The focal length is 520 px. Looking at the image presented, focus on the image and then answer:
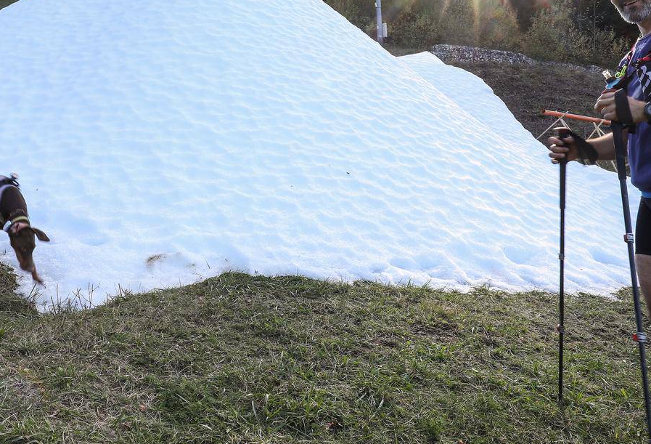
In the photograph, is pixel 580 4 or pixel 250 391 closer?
pixel 250 391

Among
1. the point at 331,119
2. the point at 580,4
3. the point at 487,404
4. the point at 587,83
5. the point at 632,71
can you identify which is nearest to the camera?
the point at 632,71

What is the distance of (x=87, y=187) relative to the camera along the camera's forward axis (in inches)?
209

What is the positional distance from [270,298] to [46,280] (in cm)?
179

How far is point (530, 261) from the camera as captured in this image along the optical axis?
18.7ft

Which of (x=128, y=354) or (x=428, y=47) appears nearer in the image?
(x=128, y=354)

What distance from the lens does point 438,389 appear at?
9.65 ft

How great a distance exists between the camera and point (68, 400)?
2.45 m

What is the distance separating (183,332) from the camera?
329cm

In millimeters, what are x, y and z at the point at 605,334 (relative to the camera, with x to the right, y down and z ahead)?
(2035, 793, 4198)

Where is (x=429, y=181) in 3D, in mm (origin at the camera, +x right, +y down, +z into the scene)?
(1256, -533, 6589)

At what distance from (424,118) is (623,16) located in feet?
18.6

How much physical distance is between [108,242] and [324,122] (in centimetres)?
334

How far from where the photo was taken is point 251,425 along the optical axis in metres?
2.44

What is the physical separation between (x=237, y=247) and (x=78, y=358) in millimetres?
2152

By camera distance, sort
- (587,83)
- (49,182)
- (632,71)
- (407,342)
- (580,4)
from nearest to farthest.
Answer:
1. (632,71)
2. (407,342)
3. (49,182)
4. (587,83)
5. (580,4)

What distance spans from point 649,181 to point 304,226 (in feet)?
11.3

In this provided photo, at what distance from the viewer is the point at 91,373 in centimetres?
270

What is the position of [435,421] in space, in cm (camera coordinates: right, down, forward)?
(48, 89, 258)

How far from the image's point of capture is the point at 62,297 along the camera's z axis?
3823 millimetres

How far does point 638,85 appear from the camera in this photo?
7.62 ft

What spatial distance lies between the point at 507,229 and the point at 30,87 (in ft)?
21.2
